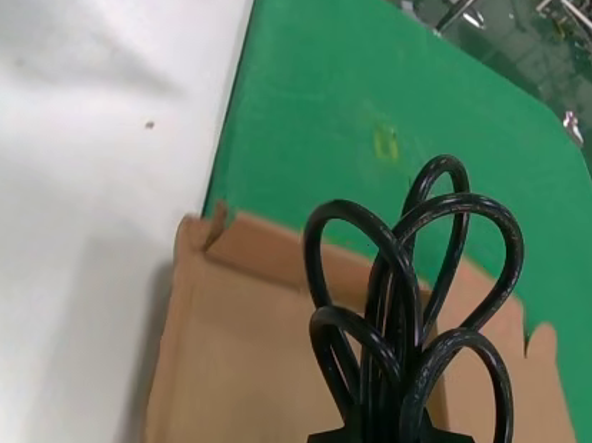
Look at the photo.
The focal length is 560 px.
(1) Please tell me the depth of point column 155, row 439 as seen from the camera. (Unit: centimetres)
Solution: Roughly 28.9 centimetres from the viewpoint.
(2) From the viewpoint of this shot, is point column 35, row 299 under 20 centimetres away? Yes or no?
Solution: No
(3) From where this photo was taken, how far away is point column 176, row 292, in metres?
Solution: It's 0.344 metres away.
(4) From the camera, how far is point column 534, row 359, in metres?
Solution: Point column 534, row 359 sits about 0.550 metres away.
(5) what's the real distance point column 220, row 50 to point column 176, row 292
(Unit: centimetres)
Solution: Looks like 29.2 centimetres.
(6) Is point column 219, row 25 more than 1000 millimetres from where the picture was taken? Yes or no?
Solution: No
